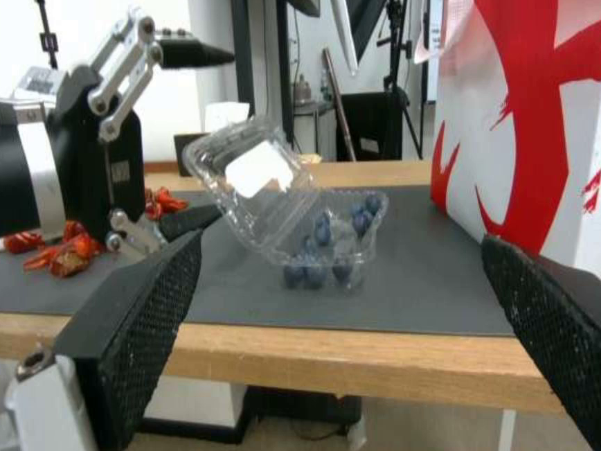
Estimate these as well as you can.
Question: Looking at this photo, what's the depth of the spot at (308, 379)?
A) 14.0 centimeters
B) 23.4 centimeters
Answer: B

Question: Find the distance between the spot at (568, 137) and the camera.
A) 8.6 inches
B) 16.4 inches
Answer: A

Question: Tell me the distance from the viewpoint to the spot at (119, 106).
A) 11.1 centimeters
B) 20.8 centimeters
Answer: B

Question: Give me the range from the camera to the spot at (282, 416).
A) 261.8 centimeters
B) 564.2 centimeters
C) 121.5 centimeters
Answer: C

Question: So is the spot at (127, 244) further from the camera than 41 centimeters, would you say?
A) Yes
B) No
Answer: B

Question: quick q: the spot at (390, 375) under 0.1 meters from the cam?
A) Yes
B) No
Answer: B

